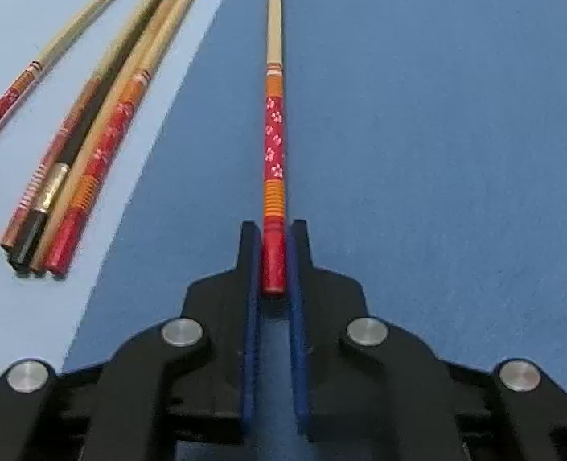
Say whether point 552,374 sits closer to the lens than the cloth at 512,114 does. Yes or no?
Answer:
Yes
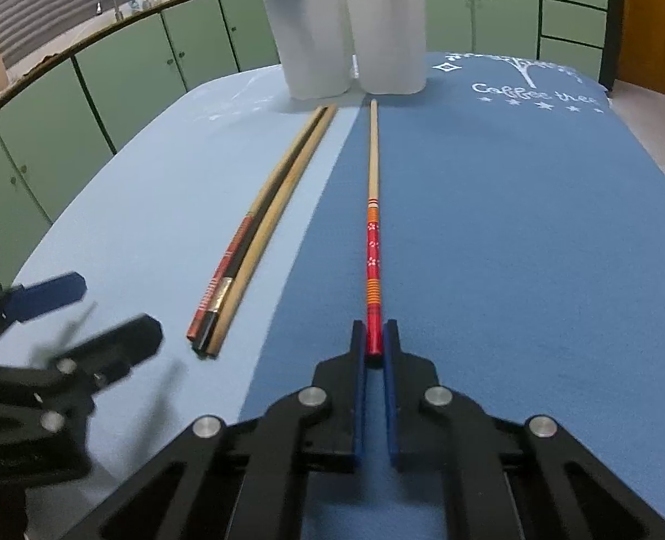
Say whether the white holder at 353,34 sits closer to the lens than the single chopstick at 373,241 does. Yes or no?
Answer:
No
